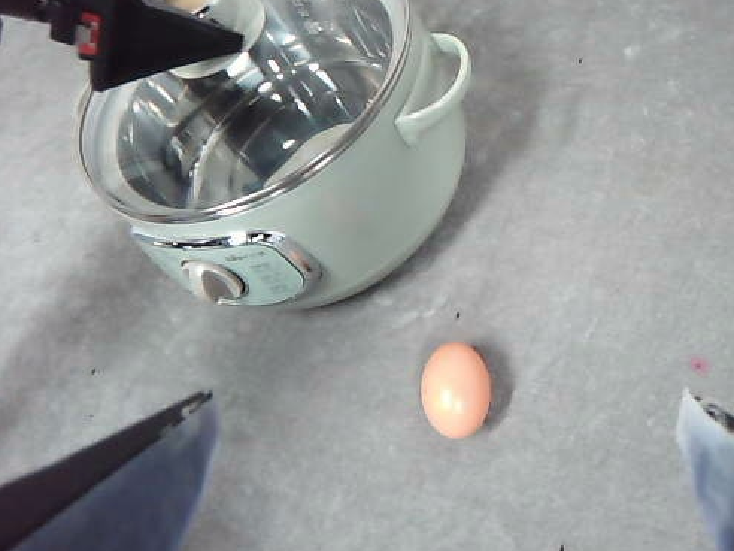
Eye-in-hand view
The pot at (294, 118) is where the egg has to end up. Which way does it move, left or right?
left

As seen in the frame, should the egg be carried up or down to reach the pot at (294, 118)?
up

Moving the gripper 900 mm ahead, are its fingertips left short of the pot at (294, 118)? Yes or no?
no

